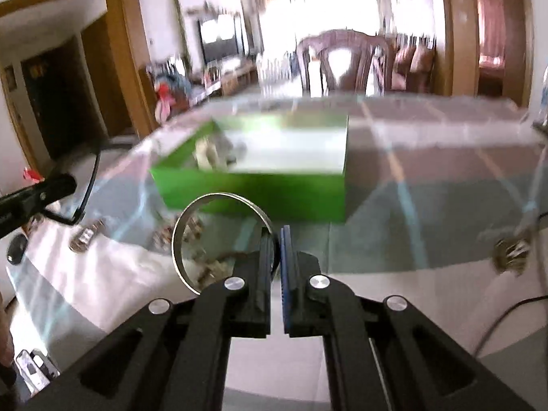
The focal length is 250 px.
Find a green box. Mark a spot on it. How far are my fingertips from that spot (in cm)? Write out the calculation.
Where the fingertips would meet: pixel (279, 239), depth ≈ 12.9 cm
Green box: pixel (283, 180), depth ≈ 27.9 cm
Forward = object depth - fingertip depth = 27.9 - 12.9 = 15.0 cm
Right of the fingertips ≈ 0.6 cm
Down from the fingertips ≈ -2.6 cm
Straight-line distance = √(forward² + right² + down²) = √(15.0² + 0.6² + (-2.6)²) = 15.2 cm
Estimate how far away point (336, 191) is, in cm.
27.0
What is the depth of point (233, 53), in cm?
493.5
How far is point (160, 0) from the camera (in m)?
2.87
